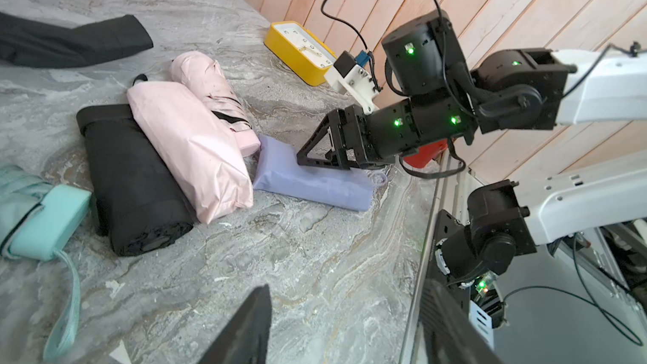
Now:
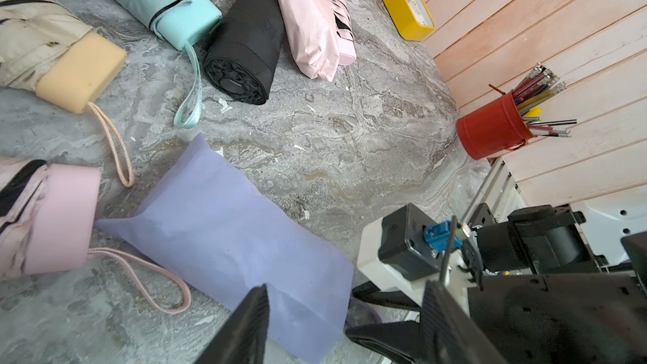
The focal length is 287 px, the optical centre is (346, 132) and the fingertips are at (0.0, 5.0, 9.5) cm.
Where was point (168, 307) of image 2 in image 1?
out of view
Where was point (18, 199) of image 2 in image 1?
out of view
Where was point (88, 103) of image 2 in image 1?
out of view
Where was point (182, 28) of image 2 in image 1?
[43, 240]
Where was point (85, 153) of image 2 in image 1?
out of view
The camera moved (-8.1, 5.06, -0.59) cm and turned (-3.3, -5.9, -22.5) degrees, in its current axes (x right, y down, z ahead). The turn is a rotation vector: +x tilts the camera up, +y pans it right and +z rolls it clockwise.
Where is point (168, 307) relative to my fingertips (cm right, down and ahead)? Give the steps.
In image 1: out of view, so can't triangulate
Depth ≈ 18.3 cm
Right of the camera ≈ -11.3 cm
Down from the camera ≈ 10.4 cm
From the fingertips = (right, down, depth) - fingertips = (-11.3, 10.4, 18.3) - (0.0, 5.0, 9.5) = (-11.3, 5.4, 8.8) cm
If I closed now, would that point be between the fingertips? no
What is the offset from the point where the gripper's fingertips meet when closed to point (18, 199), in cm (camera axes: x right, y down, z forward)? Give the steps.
In image 1: out of view, so can't triangulate
Depth ≈ 13.9 cm
Right of the camera ≈ -15.9 cm
Down from the camera ≈ 3.0 cm
From the fingertips = (right, down, depth) - fingertips = (-15.9, 3.0, 13.9) - (0.0, 5.0, 9.5) = (-15.9, -2.0, 4.4) cm
If I closed now, would that point be between the fingertips? no
